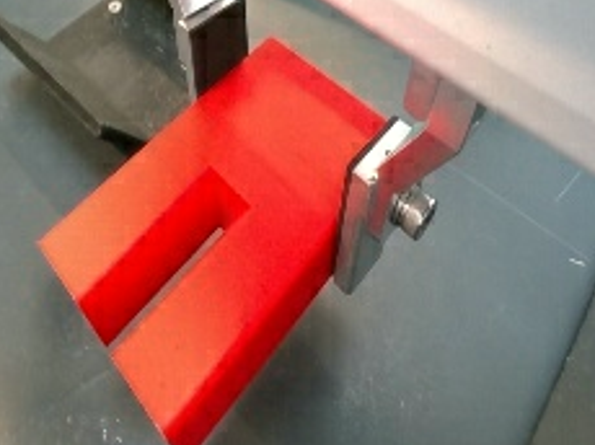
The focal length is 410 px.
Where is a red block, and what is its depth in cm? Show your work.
Pixel: (262, 156)
Edges: (126, 166), (305, 306)
Span in pixels = sqrt((305 - 126)**2 + (306 - 166)**2) = 227 px
Real span ~ 7.0 cm
Distance from the camera = focal length * real span / span in pixels = 410 * 7.0 / 227 = 12.6 cm
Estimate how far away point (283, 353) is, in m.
0.180
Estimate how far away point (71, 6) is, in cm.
30.3
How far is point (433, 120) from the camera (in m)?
0.097
